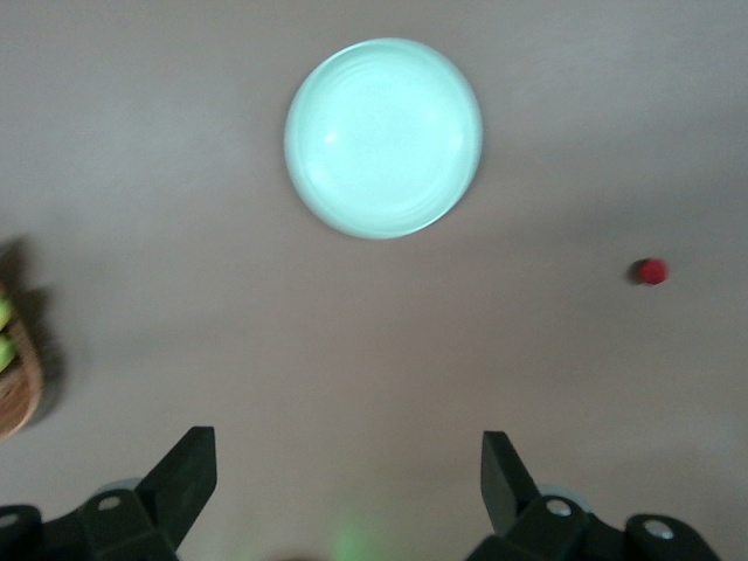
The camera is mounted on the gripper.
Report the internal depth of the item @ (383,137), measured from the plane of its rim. about 1.9 cm
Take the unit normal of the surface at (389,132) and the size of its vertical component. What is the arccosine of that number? about 1°
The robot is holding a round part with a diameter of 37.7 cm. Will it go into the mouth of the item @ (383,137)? no
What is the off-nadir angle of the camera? about 17°
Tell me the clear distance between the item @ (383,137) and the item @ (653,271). about 23.9 cm
